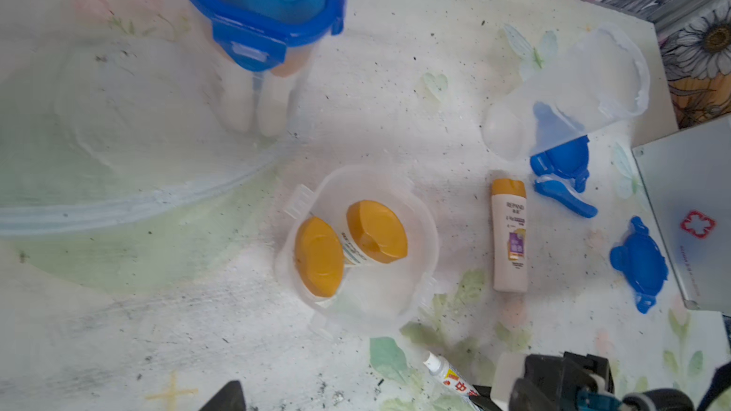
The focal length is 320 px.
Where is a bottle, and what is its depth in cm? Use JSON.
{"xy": [508, 191], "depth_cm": 35.8}
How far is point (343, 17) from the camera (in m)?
0.170
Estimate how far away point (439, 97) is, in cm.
37.0
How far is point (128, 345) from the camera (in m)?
0.224
